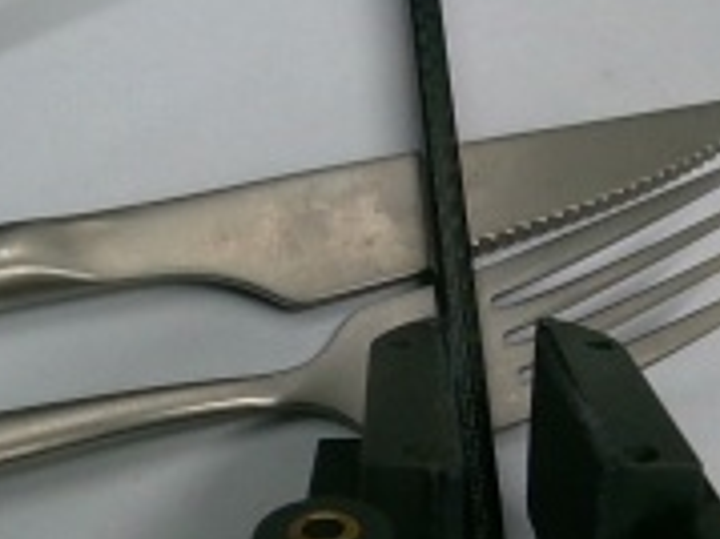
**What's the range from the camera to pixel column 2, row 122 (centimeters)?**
13.9 centimeters

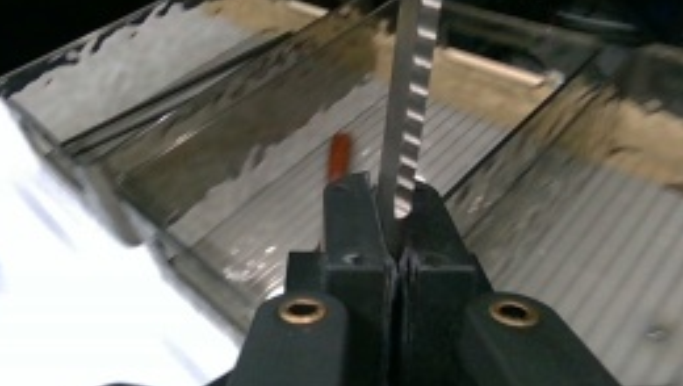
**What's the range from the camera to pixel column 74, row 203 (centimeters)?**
41.6 centimeters

